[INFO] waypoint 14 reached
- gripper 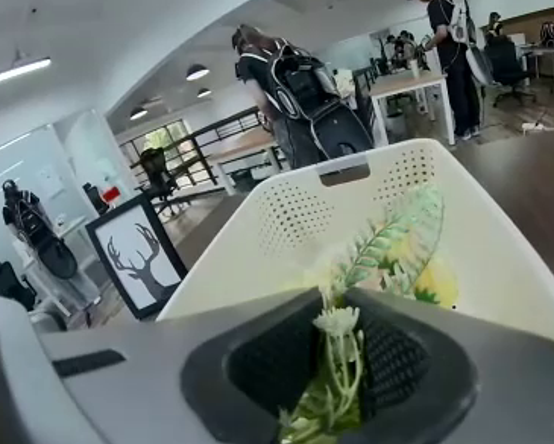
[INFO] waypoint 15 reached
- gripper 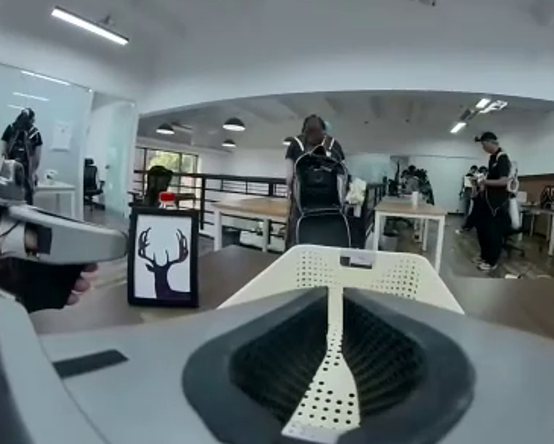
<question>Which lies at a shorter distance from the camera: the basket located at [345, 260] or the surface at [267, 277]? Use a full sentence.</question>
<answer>In the depth comparison of the basket located at [345, 260] and the surface at [267, 277], the closer one is the surface at [267, 277].</answer>
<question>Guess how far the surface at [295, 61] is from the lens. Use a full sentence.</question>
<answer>From the lens, the surface at [295, 61] is about 261.0 cm away.</answer>
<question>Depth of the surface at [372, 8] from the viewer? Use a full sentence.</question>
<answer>The camera depth at the surface at [372, 8] is 196.1 cm.</answer>
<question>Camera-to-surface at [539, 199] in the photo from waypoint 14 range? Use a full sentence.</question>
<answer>Looking through the camera, the surface at [539, 199] in the photo from waypoint 14 is about 21.0 cm away.</answer>
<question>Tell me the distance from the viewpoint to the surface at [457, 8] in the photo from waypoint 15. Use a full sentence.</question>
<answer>Seen from the camera, the surface at [457, 8] in the photo from waypoint 15 lies at a depth of 144.5 cm.</answer>
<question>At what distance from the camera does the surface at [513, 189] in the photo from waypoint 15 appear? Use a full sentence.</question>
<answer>The z-distance from the camera to the surface at [513, 189] in the photo from waypoint 15 is 181.4 cm.</answer>
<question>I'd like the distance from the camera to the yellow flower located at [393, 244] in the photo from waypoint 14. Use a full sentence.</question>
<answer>Seen from the camera, the yellow flower located at [393, 244] in the photo from waypoint 14 lies at a depth of 10.6 cm.</answer>
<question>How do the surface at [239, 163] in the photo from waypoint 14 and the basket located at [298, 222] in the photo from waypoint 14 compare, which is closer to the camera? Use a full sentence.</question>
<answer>Looking at the surface at [239, 163] in the photo from waypoint 14 and the basket located at [298, 222] in the photo from waypoint 14, the camera sits closer to the basket located at [298, 222] in the photo from waypoint 14.</answer>
